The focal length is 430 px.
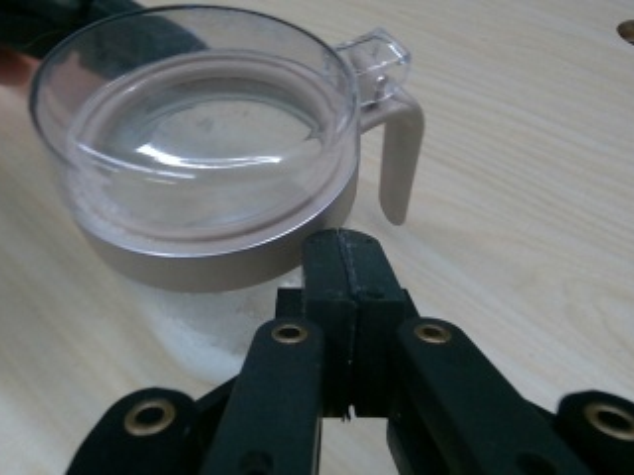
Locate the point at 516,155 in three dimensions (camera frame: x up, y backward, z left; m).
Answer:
(0.046, -0.247, -0.112)

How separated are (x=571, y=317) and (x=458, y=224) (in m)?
0.063

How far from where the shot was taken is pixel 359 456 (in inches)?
5.91

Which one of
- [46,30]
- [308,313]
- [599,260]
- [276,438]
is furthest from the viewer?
[599,260]

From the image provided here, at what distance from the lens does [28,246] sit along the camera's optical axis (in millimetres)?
200

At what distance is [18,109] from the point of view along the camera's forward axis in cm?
26.2

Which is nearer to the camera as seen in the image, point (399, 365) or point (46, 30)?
point (399, 365)

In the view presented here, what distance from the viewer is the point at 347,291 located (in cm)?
7.9

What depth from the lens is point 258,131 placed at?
0.099 meters

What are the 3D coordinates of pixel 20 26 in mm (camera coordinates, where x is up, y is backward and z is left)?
(78, -153, 110)

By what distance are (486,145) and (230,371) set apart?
0.188 m

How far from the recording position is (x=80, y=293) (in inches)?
7.26

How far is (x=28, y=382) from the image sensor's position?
0.160 m

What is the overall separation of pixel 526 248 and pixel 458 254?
3.3cm

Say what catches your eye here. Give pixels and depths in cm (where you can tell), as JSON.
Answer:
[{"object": "matt beige plastic jar", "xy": [216, 260], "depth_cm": 9.3}, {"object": "clear glossy plastic lid", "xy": [197, 119]}]

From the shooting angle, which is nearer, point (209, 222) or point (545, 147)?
point (209, 222)

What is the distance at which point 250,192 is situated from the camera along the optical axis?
9.4cm

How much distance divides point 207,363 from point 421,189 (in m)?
0.137
